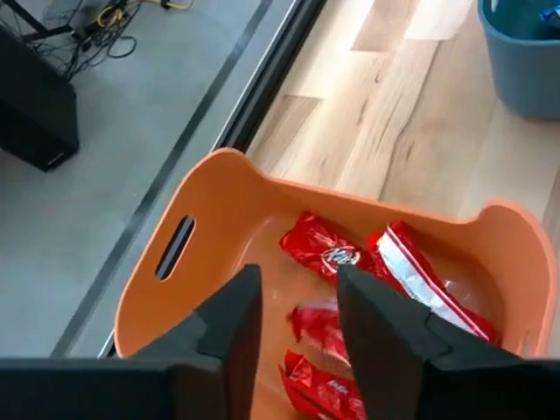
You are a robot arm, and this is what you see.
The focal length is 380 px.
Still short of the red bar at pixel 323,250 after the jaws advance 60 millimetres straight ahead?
yes
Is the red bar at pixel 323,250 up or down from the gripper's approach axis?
down
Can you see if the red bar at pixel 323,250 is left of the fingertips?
no
